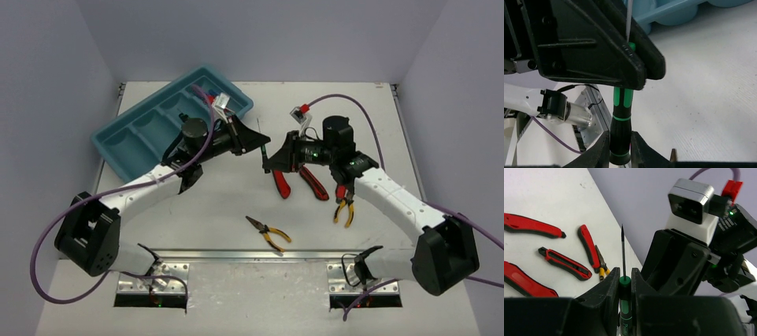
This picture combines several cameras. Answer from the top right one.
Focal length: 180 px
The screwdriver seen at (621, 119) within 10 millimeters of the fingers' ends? nope
